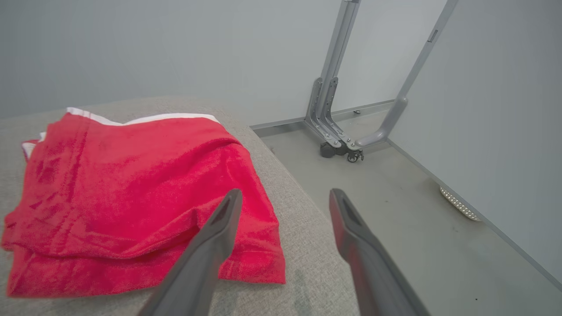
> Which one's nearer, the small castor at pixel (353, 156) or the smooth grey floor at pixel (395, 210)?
smooth grey floor
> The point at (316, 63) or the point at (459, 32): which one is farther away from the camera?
point at (316, 63)
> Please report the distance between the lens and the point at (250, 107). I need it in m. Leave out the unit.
0.740
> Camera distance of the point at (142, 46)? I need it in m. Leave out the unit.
0.479
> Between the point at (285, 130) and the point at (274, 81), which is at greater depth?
point at (285, 130)
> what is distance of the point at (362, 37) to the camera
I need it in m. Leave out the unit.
0.775
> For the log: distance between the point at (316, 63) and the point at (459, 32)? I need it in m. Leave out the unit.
0.415
